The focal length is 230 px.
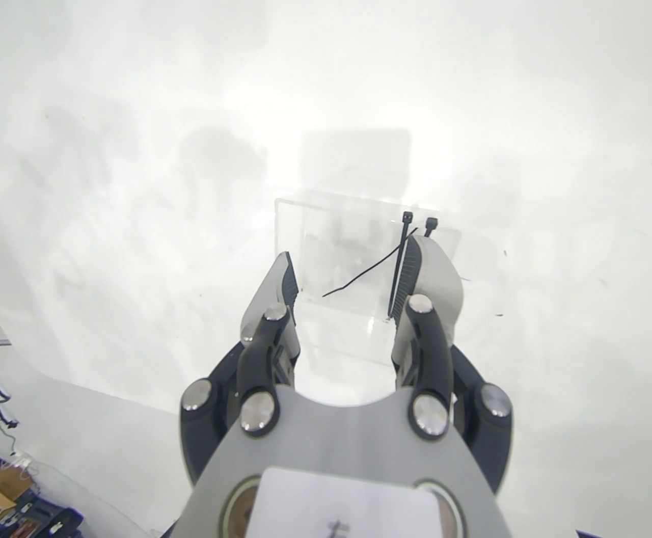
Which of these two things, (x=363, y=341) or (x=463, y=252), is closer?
(x=463, y=252)

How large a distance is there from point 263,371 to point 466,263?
13.9 cm

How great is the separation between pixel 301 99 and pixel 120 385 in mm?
375

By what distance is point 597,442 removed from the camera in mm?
185

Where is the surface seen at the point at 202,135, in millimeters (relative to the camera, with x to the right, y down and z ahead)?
(-99, -81, 157)

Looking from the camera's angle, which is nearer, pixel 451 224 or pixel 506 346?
pixel 451 224

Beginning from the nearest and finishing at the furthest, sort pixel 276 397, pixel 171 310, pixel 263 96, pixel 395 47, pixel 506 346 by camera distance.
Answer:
1. pixel 276 397
2. pixel 395 47
3. pixel 263 96
4. pixel 506 346
5. pixel 171 310

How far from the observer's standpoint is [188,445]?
61 millimetres

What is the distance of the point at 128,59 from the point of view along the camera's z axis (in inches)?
5.87

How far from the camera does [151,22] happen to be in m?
0.139

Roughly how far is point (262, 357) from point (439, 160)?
5.34 inches

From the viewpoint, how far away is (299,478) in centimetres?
4.8

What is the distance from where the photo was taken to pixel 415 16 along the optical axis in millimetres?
114

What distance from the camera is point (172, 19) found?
136 millimetres

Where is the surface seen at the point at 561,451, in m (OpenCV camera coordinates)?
(0.186, 0.173, 0.195)

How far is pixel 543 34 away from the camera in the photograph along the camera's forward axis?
0.352 ft

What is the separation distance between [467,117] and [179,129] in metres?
0.187
